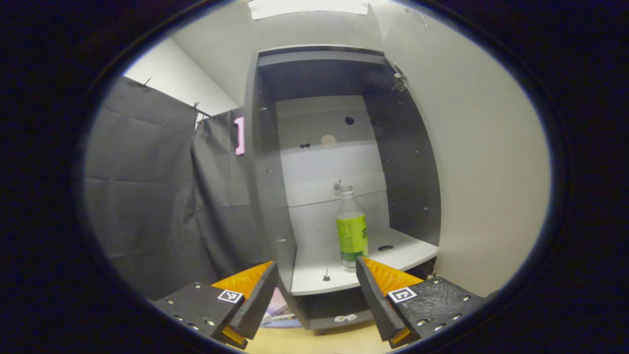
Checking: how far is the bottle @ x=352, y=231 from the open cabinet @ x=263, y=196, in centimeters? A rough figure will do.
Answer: Around 20 centimeters.
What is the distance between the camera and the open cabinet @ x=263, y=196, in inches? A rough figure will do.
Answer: Around 11 inches.
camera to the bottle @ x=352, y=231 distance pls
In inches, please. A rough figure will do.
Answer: Around 12 inches.
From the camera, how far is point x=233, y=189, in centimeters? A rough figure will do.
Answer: Around 89 centimeters.
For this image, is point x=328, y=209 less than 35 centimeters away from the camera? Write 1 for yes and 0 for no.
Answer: 0
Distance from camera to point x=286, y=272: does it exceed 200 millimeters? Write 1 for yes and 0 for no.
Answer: 1
